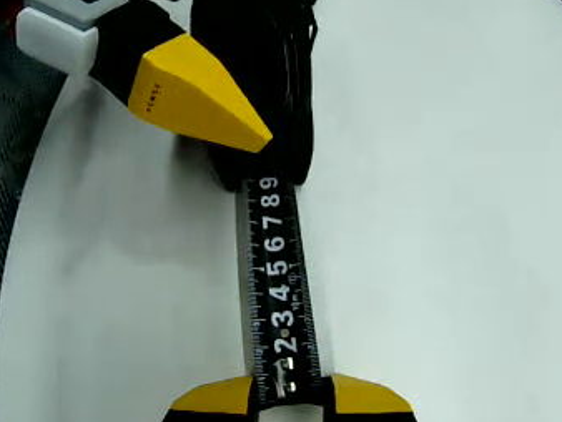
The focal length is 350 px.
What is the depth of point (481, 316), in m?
0.136
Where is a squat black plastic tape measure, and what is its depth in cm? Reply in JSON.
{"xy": [285, 368], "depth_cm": 10.7}
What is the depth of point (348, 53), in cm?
21.4
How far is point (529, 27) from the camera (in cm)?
24.3
